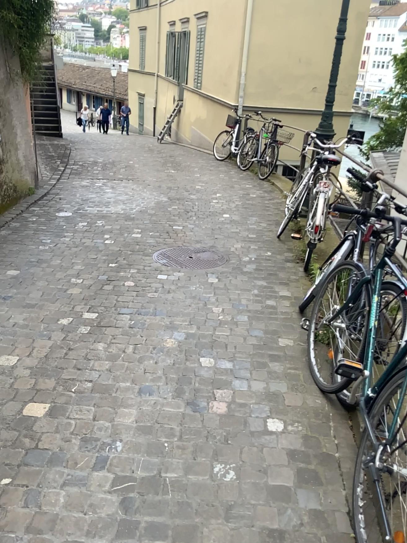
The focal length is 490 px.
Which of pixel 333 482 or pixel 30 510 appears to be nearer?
pixel 30 510

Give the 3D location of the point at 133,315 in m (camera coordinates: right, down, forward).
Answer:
(-0.47, 0.30, 3.34)

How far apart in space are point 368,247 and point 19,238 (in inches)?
137

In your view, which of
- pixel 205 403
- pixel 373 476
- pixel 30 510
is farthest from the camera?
pixel 205 403

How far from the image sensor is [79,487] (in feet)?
6.19

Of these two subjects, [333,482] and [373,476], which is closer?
[373,476]

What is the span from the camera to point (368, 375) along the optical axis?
6.75ft

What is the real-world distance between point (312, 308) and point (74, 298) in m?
1.68

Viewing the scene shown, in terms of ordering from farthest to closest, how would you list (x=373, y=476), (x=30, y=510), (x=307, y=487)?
(x=307, y=487), (x=30, y=510), (x=373, y=476)

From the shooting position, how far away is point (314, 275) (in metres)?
4.04

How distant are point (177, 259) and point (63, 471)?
2.74m

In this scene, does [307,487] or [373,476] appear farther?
[307,487]

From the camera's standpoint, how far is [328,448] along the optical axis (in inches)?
85.2

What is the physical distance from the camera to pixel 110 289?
12.3ft

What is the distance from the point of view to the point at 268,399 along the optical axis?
250 centimetres

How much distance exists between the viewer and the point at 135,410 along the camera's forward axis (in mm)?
2363

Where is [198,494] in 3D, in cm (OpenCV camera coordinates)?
(-2, 84, 188)

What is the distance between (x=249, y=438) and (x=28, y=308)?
189 cm

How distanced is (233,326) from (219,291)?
0.60 meters

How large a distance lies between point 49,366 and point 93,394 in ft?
1.23

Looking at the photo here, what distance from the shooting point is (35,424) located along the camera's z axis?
2.22 m

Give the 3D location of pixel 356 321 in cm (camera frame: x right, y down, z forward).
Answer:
(79, 26, 256)

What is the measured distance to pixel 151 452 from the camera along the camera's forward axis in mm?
2091
